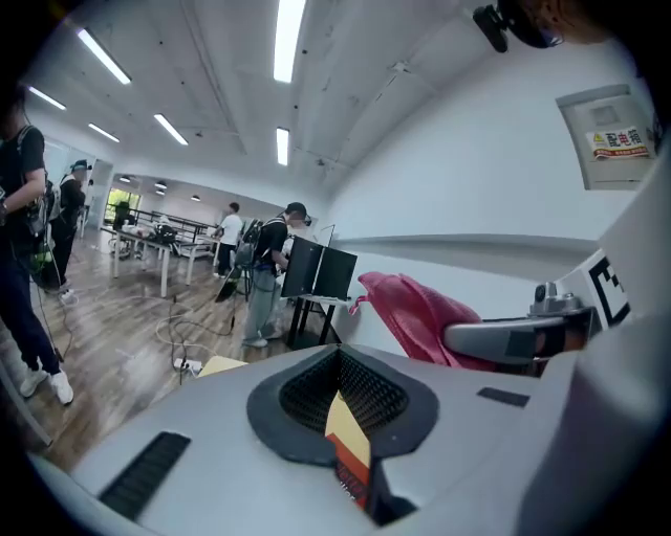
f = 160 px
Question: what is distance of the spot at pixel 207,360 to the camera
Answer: 103.9cm.

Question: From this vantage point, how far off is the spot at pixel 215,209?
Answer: 413.0cm.

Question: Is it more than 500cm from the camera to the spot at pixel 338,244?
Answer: No.

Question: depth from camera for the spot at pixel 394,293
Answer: 16.0cm.

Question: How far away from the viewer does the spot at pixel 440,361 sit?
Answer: 11.3cm.

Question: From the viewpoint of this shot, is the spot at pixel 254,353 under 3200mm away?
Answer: Yes.

